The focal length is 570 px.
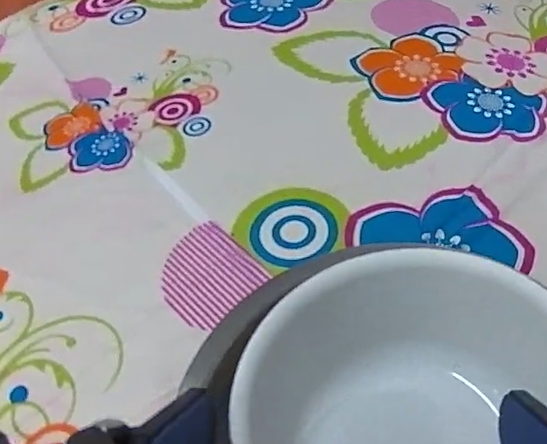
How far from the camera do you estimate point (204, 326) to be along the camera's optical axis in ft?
0.76

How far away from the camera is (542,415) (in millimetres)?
108

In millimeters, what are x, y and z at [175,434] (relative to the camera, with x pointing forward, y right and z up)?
(119, -23, -47)

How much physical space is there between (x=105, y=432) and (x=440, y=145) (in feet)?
0.79

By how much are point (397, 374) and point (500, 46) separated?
28.4 centimetres

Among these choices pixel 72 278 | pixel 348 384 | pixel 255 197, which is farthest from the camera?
pixel 255 197

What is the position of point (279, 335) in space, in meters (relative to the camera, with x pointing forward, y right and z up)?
(0.143, 0.001, -0.029)

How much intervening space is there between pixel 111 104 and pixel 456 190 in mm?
206

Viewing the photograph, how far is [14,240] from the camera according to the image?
0.27m

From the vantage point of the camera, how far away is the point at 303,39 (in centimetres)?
36.5

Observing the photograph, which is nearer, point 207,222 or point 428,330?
point 428,330

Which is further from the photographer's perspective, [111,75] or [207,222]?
[111,75]

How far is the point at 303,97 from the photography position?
323 mm

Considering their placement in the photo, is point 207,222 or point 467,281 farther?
point 207,222

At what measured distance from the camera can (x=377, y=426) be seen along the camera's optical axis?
0.15m

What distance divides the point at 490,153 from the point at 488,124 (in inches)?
0.99

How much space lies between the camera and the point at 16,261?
10.18 inches

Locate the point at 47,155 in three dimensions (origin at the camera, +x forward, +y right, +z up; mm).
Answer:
(305, -129, 39)

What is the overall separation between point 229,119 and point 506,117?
0.519ft

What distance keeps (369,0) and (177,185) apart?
0.722ft

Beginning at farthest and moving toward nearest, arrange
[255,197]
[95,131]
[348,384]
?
[95,131]
[255,197]
[348,384]

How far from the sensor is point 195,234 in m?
0.26

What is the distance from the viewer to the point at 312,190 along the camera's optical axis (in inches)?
10.87
